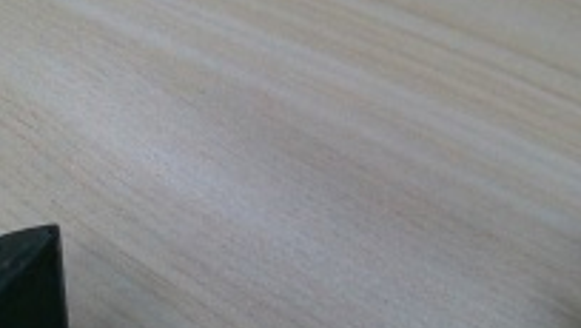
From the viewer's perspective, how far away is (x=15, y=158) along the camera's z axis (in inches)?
4.70

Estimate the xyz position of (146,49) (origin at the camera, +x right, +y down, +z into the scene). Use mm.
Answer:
(-31, -24, 133)

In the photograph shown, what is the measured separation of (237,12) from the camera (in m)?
0.14

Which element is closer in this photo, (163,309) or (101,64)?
(163,309)

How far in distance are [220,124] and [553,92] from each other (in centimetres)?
6.9

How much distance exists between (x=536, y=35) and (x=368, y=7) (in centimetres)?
3.7

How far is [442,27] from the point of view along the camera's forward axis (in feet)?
0.45

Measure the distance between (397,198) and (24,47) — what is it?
0.09 m

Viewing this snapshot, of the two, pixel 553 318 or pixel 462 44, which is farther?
pixel 462 44

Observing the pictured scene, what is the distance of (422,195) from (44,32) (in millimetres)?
88

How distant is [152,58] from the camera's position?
0.434 feet

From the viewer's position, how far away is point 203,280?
108mm

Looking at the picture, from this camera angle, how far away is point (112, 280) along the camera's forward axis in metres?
0.11

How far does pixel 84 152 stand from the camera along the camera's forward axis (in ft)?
0.40

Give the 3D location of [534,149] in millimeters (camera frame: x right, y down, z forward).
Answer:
(48, -3, 123)

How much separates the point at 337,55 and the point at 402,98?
0.056 feet

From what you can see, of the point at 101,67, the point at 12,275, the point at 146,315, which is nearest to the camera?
the point at 12,275

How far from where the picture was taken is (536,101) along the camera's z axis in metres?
0.13

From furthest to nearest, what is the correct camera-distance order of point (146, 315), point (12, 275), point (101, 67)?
point (101, 67) > point (146, 315) > point (12, 275)

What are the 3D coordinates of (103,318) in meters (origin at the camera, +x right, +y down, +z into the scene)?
(-0.032, 0.026, 0.104)

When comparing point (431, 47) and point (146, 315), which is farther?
point (431, 47)

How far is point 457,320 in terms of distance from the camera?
0.10 meters
